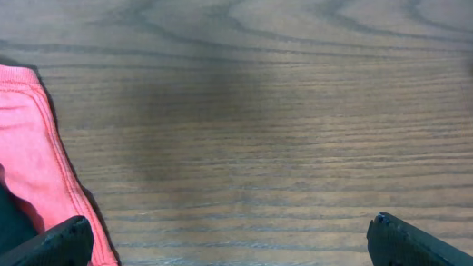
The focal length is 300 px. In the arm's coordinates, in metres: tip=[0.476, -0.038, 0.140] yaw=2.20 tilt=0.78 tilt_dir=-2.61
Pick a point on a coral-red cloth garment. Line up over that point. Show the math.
Coral-red cloth garment: at (2, 116)
Where the gripper would land: (211, 226)
Error right in the picture ≈ -0.170 m
Error up in the picture ≈ 0.081 m
Picture right, in the arm's axes = (cos(yaw), sin(yaw)) = (cos(2.20), sin(2.20)) = (-0.589, 0.808)
Picture up, in the arm's axes = (-sin(yaw), cos(yaw)) = (-0.808, -0.589)
Move = error right × picture right + error up × picture up = -0.170 × (-0.589, 0.808) + 0.081 × (-0.808, -0.589) = (0.035, -0.185) m
Goal = tip + move = (0.476, -0.038) + (0.035, -0.185) = (0.511, -0.223) m
Length of the move = √(0.035² + (-0.185)²) = 0.188 m
Lined up before the move (within 0.02 m)? 0.188 ≥ 0.02, so no
